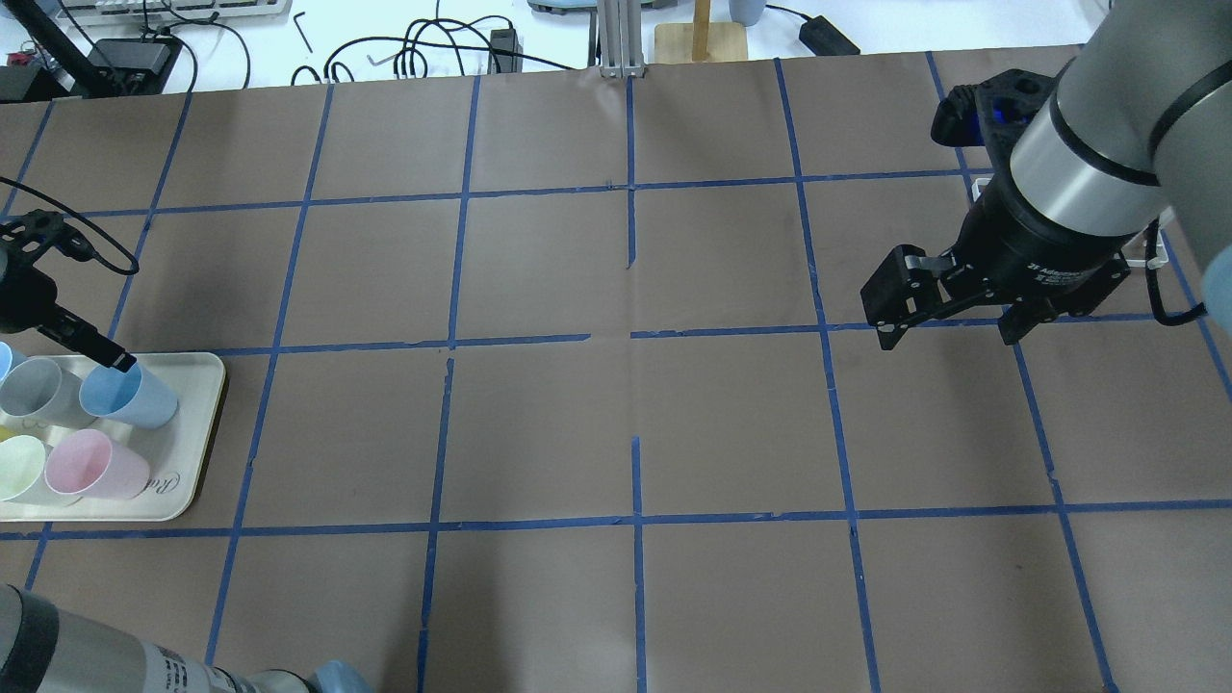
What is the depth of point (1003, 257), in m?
0.37
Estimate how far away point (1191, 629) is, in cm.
71.3
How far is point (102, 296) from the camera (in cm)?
95.3
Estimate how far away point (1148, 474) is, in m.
0.78
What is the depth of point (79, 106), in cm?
111.8
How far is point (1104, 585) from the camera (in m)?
0.73
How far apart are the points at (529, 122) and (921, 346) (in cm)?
65.5
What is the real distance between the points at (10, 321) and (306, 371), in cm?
29.6
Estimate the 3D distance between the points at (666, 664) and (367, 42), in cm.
115.9
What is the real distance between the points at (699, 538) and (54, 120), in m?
1.23
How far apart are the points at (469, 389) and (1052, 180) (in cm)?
68.8
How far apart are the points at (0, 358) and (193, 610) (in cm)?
41.2
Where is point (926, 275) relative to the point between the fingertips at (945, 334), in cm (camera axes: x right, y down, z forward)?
-5.3, -3.5, -8.4
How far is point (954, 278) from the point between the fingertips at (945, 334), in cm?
10.6
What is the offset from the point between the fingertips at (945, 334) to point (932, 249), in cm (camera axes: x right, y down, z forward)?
-5.2, -5.1, -8.9
